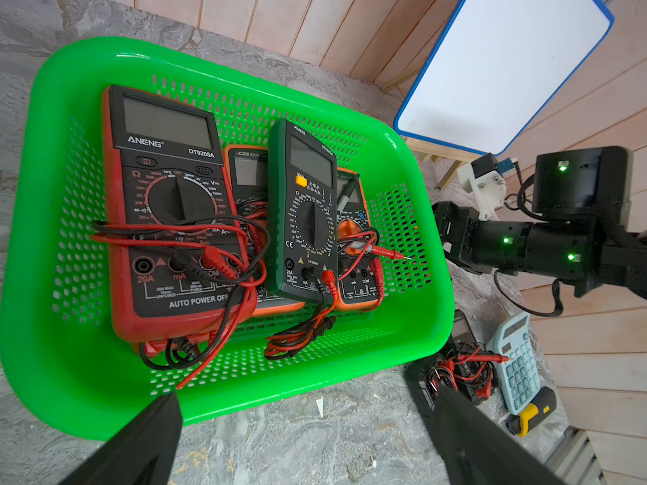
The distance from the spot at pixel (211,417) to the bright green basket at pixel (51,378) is 3 in.
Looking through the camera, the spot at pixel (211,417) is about 6 in away.
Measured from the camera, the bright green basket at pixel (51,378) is 5 in away.
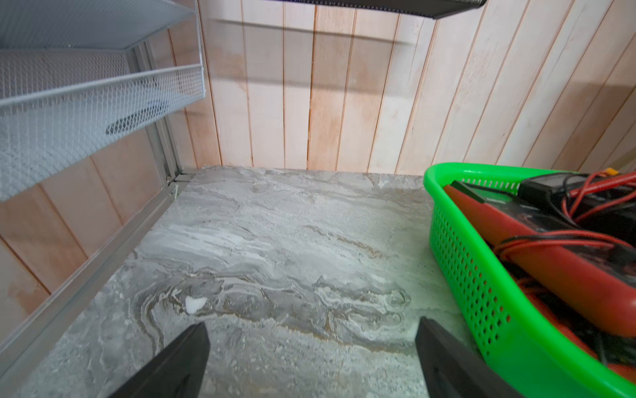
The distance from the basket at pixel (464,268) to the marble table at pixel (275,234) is 9 in.
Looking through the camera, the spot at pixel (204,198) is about 14 in away.
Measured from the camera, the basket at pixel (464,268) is 8 in away.
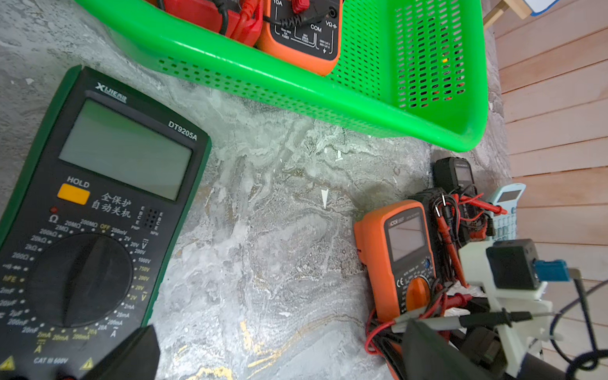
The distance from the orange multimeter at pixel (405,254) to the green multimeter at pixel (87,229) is 10 in.
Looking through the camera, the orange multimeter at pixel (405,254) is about 11 in away.
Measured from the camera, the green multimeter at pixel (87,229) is 5 in away.
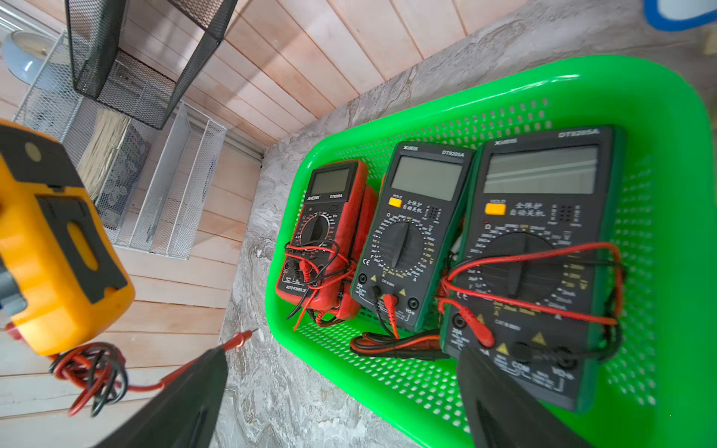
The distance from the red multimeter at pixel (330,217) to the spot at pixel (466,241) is 7 in.
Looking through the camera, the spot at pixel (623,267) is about 6 in away.
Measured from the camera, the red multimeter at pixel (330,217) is 12 in away.
